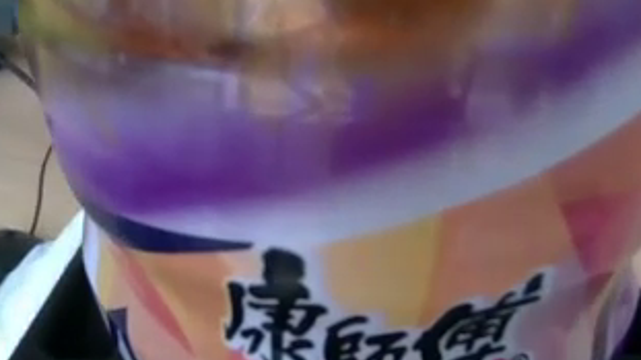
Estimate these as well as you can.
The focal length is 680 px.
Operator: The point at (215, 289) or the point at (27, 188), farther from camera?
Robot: the point at (27, 188)
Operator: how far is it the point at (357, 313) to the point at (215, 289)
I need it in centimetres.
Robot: about 1.4 cm
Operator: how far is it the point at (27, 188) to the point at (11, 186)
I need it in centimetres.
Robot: about 1.2 cm
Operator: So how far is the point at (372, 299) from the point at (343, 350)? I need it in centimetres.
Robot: about 0.7 cm
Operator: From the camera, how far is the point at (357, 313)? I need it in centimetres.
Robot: about 6.1 cm
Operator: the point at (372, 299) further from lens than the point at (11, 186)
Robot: no
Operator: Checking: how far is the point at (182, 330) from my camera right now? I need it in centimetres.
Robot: about 6.9 cm
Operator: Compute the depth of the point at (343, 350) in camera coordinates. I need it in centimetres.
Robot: about 6.4 cm
